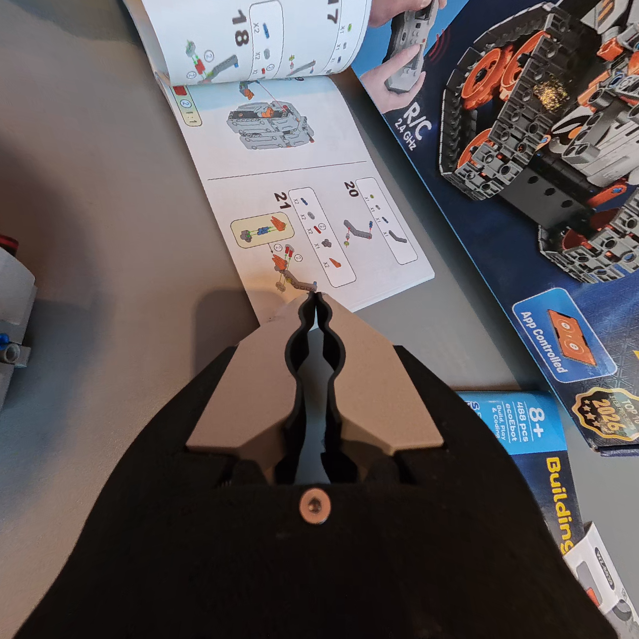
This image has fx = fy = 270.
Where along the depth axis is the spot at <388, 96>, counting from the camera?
18.4 cm
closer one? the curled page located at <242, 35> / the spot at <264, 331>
the spot at <264, 331>
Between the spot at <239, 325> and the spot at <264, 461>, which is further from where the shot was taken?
the spot at <239, 325>
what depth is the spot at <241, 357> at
9.1 cm
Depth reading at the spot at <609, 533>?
17.1 cm
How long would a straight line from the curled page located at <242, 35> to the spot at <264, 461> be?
20.8 cm
